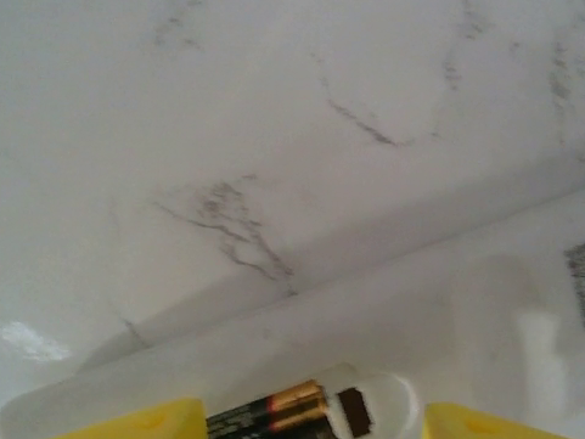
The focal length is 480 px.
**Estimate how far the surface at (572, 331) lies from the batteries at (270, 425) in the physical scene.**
6.8 cm

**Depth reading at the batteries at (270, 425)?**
9.6 cm

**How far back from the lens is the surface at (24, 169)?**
10.7 cm

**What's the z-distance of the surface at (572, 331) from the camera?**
10.0 cm

